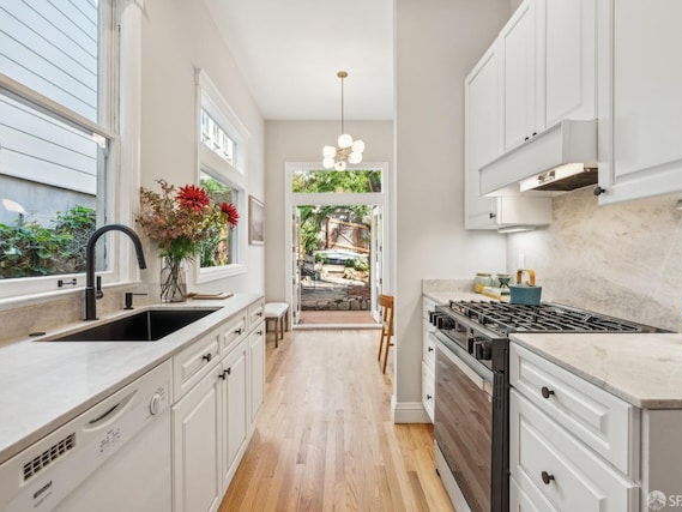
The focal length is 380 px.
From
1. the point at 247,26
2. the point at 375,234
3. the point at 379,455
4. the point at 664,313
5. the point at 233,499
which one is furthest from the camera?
the point at 375,234

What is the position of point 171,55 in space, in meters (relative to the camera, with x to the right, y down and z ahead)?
(-1.11, -1.31, 2.52)

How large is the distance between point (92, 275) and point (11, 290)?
11.1 inches

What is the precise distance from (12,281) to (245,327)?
1030mm

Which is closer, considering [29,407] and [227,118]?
[29,407]

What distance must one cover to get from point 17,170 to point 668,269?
246 cm

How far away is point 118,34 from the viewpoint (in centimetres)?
200

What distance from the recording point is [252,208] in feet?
16.0

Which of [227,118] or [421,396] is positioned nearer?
[421,396]

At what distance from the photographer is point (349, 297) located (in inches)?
330

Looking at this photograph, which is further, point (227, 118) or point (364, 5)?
point (227, 118)

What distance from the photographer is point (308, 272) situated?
8522 mm

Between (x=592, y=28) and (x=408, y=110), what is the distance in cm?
151

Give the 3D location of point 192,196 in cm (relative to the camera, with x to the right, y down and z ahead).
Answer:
(-83, -34, 215)

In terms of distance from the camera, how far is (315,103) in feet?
17.0

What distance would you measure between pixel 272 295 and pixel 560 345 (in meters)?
4.91

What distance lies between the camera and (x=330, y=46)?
3797 mm

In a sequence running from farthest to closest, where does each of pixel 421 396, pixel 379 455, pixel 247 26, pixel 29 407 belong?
1. pixel 247 26
2. pixel 421 396
3. pixel 379 455
4. pixel 29 407

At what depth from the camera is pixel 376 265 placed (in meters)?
6.46

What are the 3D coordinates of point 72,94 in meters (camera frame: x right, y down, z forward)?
(-1.20, -0.72, 1.71)

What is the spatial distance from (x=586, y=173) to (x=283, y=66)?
356 centimetres

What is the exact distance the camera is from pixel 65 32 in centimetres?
169

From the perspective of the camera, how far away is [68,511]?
737 mm
